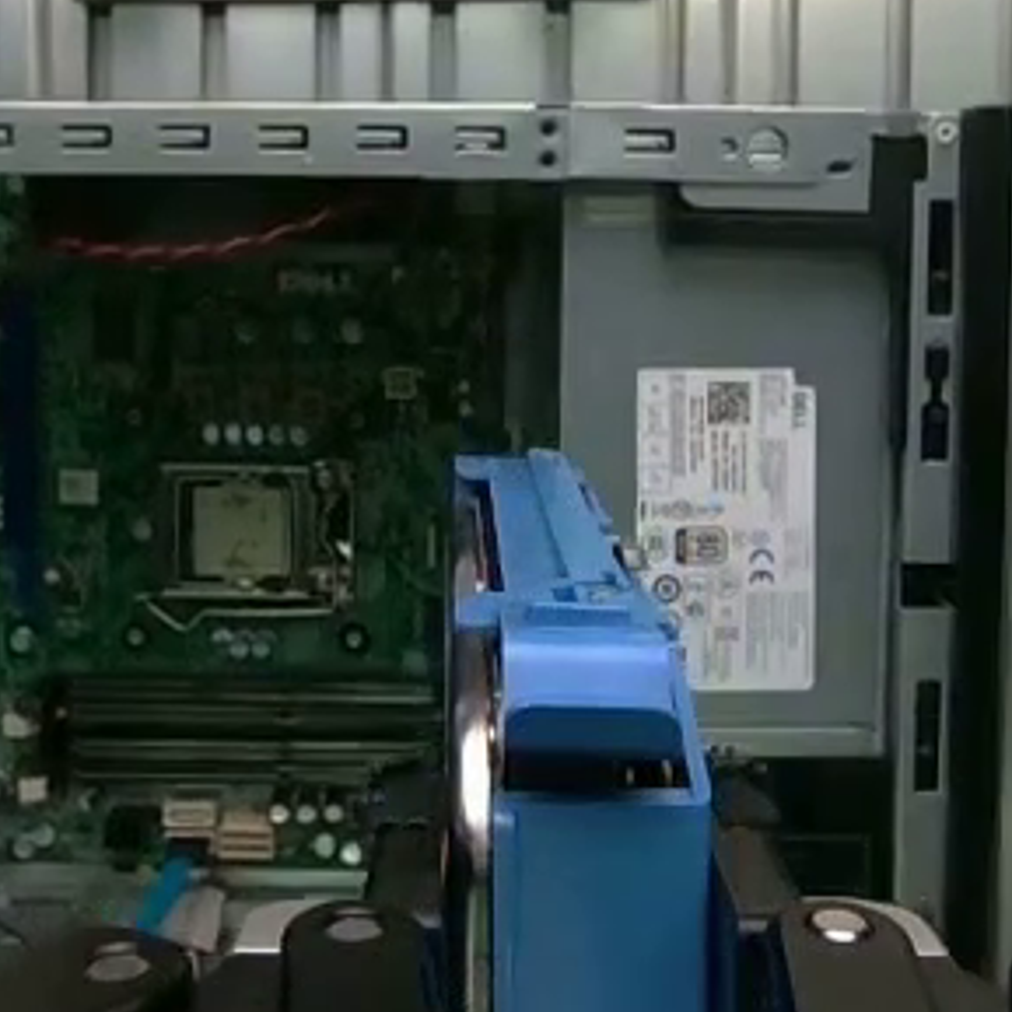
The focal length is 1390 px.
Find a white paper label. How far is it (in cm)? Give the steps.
Position in the image: (726, 439)
Edge pixels: (726, 372), (726, 691)
Apparent size = 691 - 372 = 319 px
Physical size: about 7.6 cm
Distance = focal length * physical size / apparent size = 1390 * 7.6 / 319 = 33.1 cm
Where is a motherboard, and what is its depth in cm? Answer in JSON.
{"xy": [117, 449], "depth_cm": 46.3}
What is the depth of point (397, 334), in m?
0.46
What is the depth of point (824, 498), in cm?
32.7
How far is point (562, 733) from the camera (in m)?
0.14
